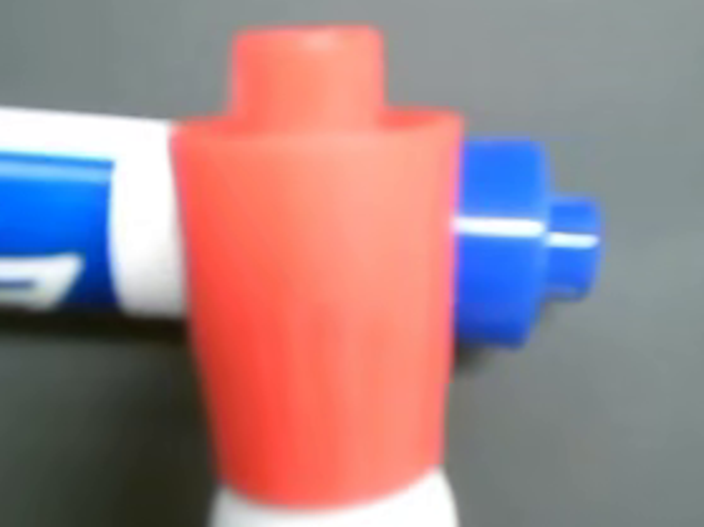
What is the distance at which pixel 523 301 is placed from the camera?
0.224ft

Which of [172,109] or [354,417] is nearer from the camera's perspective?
[354,417]

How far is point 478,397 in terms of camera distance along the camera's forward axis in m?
0.085

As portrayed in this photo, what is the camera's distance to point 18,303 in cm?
7.3

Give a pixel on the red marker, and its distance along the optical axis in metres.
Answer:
[329, 414], 0.049 metres

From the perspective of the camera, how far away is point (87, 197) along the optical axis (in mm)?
68

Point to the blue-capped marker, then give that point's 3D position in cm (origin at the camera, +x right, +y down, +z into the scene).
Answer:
[16,228], at (-2.6, -0.3, 6.8)

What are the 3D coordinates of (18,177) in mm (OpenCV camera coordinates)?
(-25, -7, 68)

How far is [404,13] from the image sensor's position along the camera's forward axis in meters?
0.084

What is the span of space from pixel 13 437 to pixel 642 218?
0.065m

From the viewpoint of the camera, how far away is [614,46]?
0.084 meters

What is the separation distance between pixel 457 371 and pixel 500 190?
2.4cm

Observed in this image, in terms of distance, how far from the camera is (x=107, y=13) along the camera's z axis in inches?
3.31

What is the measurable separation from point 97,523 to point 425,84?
53 mm

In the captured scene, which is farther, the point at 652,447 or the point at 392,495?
the point at 652,447

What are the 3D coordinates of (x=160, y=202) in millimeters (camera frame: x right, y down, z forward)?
(-15, -5, 67)

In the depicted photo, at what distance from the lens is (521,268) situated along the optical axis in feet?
0.219
